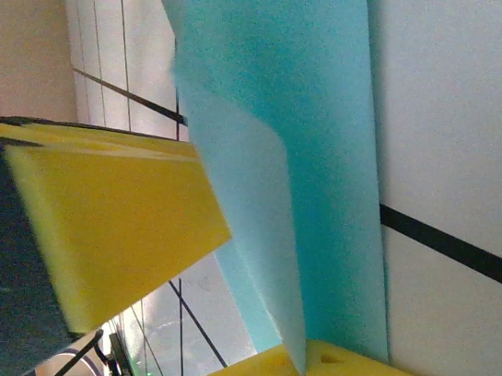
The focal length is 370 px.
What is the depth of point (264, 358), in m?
0.08
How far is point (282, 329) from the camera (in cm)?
7.8
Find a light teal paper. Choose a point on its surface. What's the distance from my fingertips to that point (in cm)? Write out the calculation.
Where the fingertips would meet: at (302, 359), depth ≈ 9.3 cm
Light teal paper: at (273, 73), depth ≈ 8.2 cm
Forward = object depth - fingertip depth = 8.2 - 9.3 = -1.1 cm
Right of the fingertips ≈ -0.7 cm
Down from the fingertips ≈ -6.9 cm
Straight-line distance = √(forward² + right² + down²) = √((-1.1)² + (-0.7)² + (-6.9)²) = 7.0 cm
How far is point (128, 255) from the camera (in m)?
0.07
